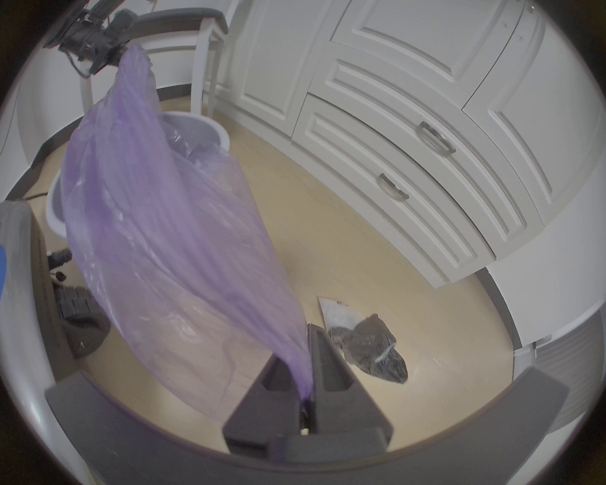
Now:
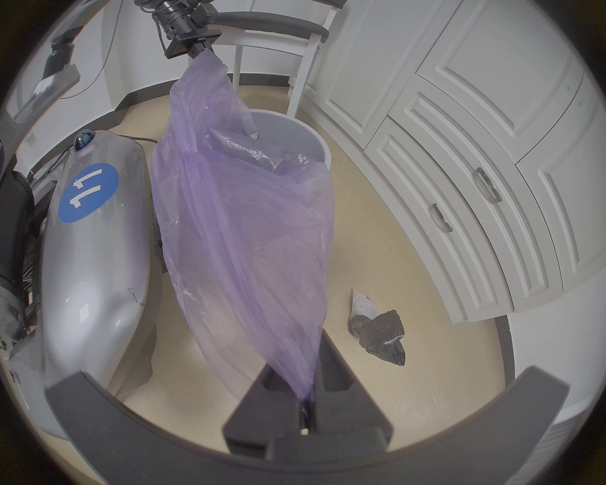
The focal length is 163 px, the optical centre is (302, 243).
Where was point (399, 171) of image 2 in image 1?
[335, 150]
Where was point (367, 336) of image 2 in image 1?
[352, 355]
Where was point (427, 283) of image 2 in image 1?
[397, 257]
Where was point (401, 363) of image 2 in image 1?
[404, 375]
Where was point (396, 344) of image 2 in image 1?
[390, 354]
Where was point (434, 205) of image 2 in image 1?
[381, 175]
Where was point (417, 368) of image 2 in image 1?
[414, 345]
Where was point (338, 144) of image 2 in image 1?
[263, 138]
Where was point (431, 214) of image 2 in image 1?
[381, 186]
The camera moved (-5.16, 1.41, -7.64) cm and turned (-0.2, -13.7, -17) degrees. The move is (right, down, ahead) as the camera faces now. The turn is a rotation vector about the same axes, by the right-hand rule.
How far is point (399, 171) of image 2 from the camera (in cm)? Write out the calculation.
In image 1: (335, 150)
Lens distortion: too large to triangulate
Depth ≈ 51.3 cm
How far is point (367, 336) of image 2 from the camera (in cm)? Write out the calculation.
In image 1: (352, 355)
Lens distortion: too large to triangulate
Depth ≈ 26.7 cm
